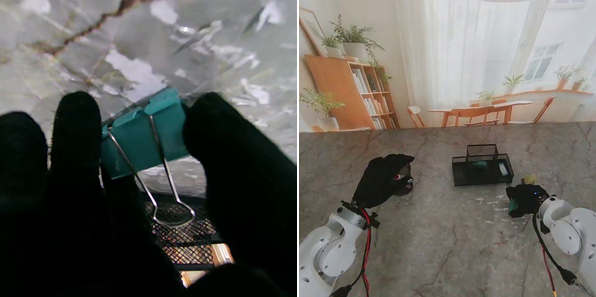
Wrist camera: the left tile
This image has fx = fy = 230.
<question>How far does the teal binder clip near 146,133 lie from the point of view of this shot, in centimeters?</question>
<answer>Approximately 9.4 centimeters.</answer>
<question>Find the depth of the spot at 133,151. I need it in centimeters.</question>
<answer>I'd estimate 9.9 centimeters.</answer>
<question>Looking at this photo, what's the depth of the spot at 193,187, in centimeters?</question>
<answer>22.3 centimeters.</answer>
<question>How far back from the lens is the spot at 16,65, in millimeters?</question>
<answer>Around 75 millimeters.</answer>
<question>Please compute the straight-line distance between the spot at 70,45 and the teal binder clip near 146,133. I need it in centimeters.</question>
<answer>It's about 4.3 centimeters.</answer>
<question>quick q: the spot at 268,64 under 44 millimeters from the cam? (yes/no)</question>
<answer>No.</answer>
